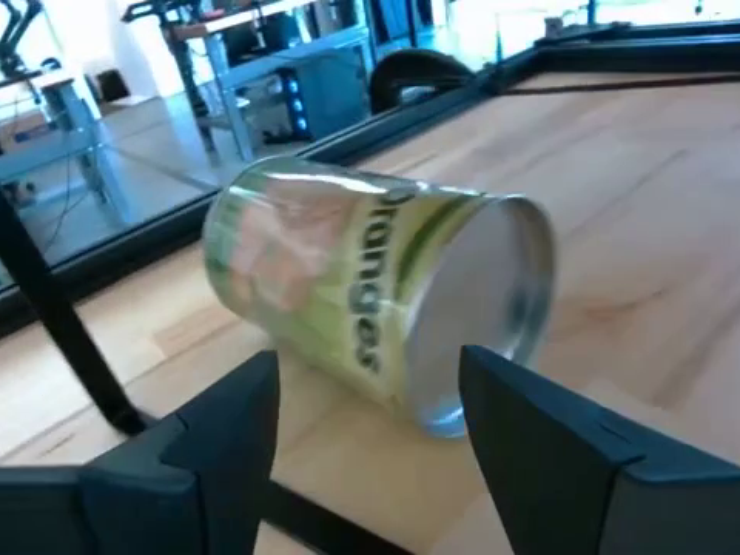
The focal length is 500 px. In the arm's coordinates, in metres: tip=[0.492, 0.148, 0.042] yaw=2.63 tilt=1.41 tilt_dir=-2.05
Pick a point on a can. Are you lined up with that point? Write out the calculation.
Can: at (389, 270)
Spot straight below the gripper: (391, 505)
Gap right in the image ≈ 0.009 m
Gap up in the image ≈ 0.023 m
Image right, in the arm's axes = (cos(yaw), sin(yaw)) = (cos(2.63), sin(2.63)) = (-0.872, 0.490)
Image up, in the arm's axes = (-sin(yaw), cos(yaw)) = (-0.490, -0.872)
Move = gap right * image right + gap up * image up = 0.009 * (-0.872, 0.490) + 0.023 * (-0.490, -0.872) = (-0.019, -0.016) m
Target = tip + move = (0.492, 0.148) + (-0.019, -0.016) = (0.473, 0.132) m
Length of the move = sqrt((-0.019)^2 + (-0.016)^2) = 0.025 m
Lined up (within 0.02 m)? 0.025 >= 0.02, so no
